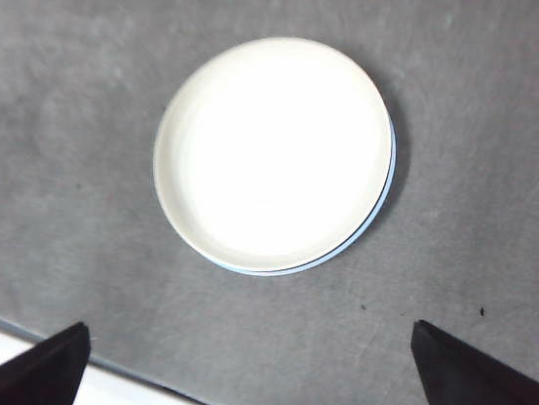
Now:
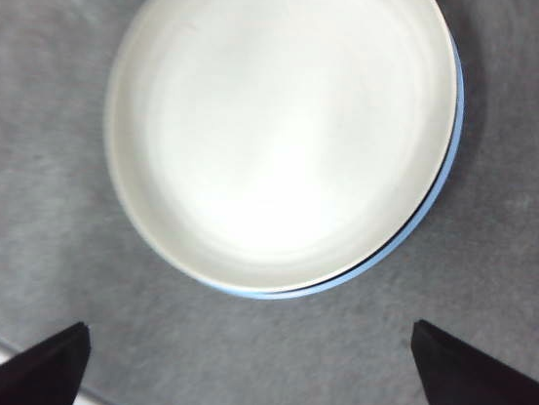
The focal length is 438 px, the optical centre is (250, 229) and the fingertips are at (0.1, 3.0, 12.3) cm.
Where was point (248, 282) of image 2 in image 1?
[255, 265]
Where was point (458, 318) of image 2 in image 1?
[397, 288]
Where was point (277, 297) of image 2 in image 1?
[276, 274]
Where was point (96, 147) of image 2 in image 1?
[131, 179]
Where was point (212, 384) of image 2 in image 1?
[223, 348]
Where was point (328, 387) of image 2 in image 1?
[311, 342]
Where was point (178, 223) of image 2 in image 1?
[202, 230]
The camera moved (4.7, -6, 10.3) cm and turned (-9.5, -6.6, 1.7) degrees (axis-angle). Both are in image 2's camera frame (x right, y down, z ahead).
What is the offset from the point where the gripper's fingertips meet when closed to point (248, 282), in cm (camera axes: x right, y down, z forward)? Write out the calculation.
Match in image 1: (255, 265)
Lens distortion: small
Corrected for the turn = (255, 265) rotated by (9.5, 6.6, -1.7) degrees = (306, 191)
Shift in y = 191 − 282 = -91 px
Pixels from centre = 191 − 229 = -38 px
Depth = (focal length × move down − pixels from centre × move ahead) / shift = (438 × (-6) − (-38) × 10.3) / (-91) = (-2628 − (-391.4)) / (-91) = -2236.6 / (-91) = 24.6 cm
Right of the camera = (x − centre x) × depth / focal length = (248 − 250) × 24.6 / 438 = -0.1 cm
Down from the camera = (y − centre y) × depth / focal length = (282 − 229) × 24.6 / 438 = 3.0 cm
From the fingertips = (right, down, depth) − fingertips = (-0.1, 3.0, 24.6) − (0.1, 3.0, 12.3) = (-0.2, 0.0, 12.3) cm
Would the fingertips close on that exact spot? no
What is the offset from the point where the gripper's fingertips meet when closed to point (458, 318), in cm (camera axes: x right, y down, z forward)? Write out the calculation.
Match in image 1: (397, 288)
Lens distortion: small
Corrected for the turn = (397, 288) rotated by (9.5, 6.6, -1.7) degrees = (455, 211)
Shift in y = 211 − 318 = -107 px
Pixels from centre = 211 − 229 = -18 px
Depth = (focal length × move down − pixels from centre × move ahead) / shift = (438 × (-6) − (-18) × 10.3) / (-107) = (-2628 − (-185.4)) / (-107) = -2442.6 / (-107) = 22.8 cm
Right of the camera = (x − centre x) × depth / focal length = (458 − 250) × 22.8 / 438 = 10.8 cm
Down from the camera = (y − centre y) × depth / focal length = (318 − 229) × 22.8 / 438 = 4.6 cm
From the fingertips = (right, down, depth) − fingertips = (10.8, 4.6, 22.8) − (0.1, 3.0, 12.3) = (10.7, 1.6, 10.5) cm
Would the fingertips close on that exact spot? no
